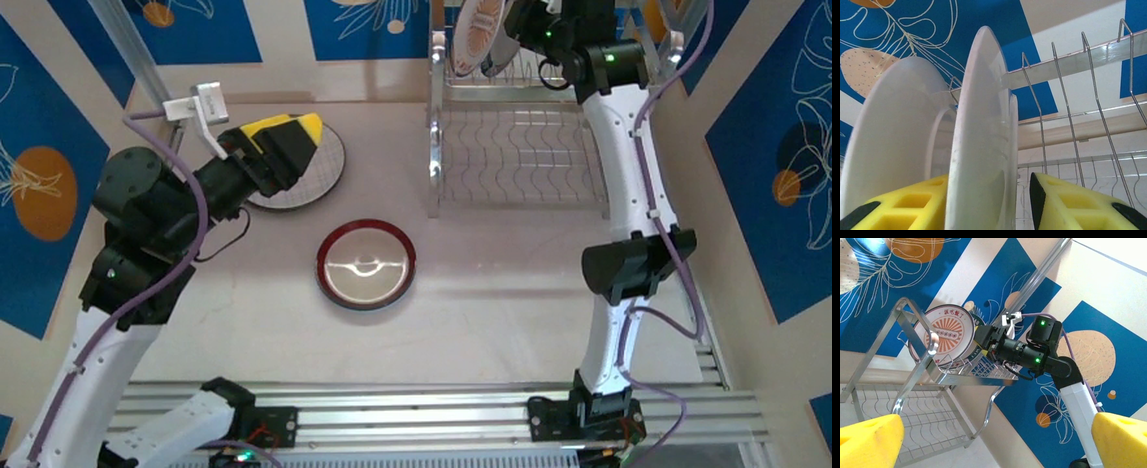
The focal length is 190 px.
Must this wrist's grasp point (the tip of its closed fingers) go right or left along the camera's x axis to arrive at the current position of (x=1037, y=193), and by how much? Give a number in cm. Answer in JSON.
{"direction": "right", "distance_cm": 1.8}

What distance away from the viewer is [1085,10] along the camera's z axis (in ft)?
0.831

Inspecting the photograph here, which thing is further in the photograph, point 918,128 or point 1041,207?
point 918,128

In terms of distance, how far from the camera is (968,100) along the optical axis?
0.062m

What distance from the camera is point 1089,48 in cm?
18.9

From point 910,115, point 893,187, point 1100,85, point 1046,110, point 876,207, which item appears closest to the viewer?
point 876,207

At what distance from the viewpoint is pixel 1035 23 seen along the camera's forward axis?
10.67 inches

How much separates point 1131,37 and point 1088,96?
0.224 metres

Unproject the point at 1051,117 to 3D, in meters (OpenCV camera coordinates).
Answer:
(0.142, 0.007, 0.451)

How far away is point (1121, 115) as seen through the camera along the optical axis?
430mm

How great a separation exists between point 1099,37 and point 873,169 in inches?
12.83

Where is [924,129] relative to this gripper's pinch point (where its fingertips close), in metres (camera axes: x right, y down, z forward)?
(-0.043, -0.024, 0.023)

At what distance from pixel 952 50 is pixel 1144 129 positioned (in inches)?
19.24

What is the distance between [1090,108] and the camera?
419mm

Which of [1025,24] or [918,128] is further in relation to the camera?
[1025,24]

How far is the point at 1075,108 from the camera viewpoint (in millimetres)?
422

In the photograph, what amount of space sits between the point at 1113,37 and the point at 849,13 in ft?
1.287

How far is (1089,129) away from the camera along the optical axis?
475 millimetres

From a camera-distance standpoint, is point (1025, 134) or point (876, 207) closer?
point (876, 207)

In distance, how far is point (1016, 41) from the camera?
0.295 metres

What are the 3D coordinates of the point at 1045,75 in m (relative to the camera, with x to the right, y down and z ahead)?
(0.061, -0.046, 0.219)

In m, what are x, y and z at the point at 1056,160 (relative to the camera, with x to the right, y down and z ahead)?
(0.154, 0.109, 0.451)

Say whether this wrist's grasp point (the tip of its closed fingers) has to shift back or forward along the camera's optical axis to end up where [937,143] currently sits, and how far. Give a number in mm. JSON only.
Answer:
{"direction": "forward", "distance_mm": 32}

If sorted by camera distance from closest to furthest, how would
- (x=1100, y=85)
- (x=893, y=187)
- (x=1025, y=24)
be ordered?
1. (x=893, y=187)
2. (x=1025, y=24)
3. (x=1100, y=85)

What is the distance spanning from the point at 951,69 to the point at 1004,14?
13.8cm

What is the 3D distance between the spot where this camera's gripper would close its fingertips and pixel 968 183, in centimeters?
3.8

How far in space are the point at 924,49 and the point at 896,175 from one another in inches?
10.83
